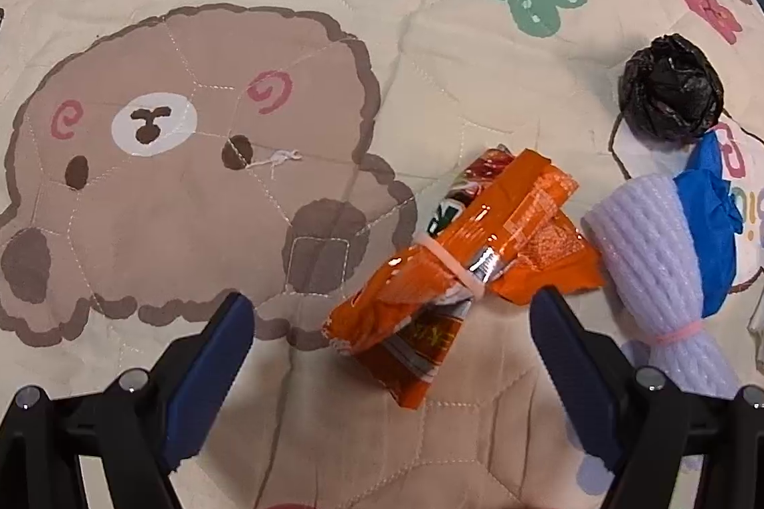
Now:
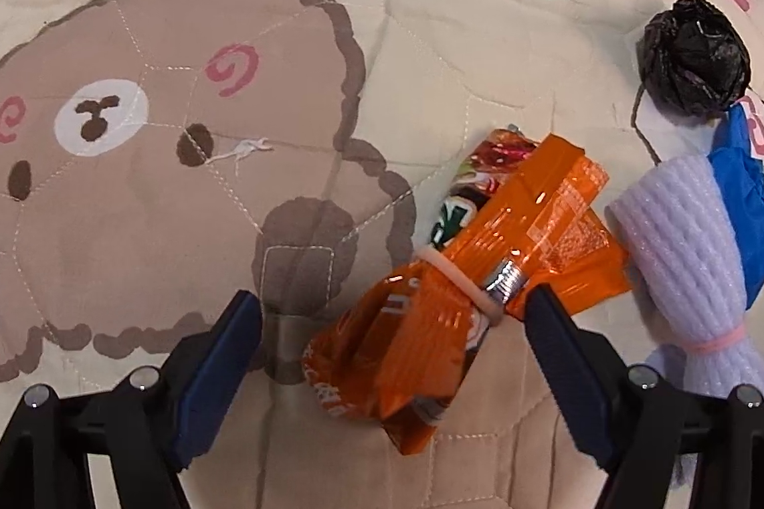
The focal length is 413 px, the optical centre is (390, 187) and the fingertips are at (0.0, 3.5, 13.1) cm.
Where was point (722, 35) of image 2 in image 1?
[692, 70]
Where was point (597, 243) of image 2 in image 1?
[574, 247]
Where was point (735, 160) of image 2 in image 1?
[702, 180]
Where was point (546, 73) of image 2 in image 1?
[533, 103]
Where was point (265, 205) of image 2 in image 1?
[295, 204]
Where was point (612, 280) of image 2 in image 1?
[585, 277]
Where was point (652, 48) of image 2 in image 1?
[630, 82]
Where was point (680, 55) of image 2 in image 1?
[654, 87]
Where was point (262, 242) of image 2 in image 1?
[291, 233]
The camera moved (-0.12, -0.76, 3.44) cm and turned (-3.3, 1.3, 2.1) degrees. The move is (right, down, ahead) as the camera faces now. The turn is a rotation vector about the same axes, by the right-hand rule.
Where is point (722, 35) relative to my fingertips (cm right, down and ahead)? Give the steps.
Same point in image 1: (692, 70)
Lens distortion: too large to triangulate
Depth ≈ 14.5 cm
Right of the camera ≈ 16.6 cm
Down from the camera ≈ -7.6 cm
From the fingertips = (right, down, depth) - fingertips = (16.6, -7.6, 14.5) - (0.0, 3.5, 13.1) = (16.6, -11.1, 1.4) cm
Between the fingers? no
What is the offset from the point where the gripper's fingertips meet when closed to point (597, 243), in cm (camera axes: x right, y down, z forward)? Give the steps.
Same point in image 1: (574, 247)
Lens distortion: too large to triangulate
Depth ≈ 14.4 cm
Right of the camera ≈ 8.0 cm
Down from the camera ≈ 2.2 cm
From the fingertips = (right, down, depth) - fingertips = (8.0, 2.2, 14.4) - (0.0, 3.5, 13.1) = (8.0, -1.3, 1.3) cm
Between the fingers? no
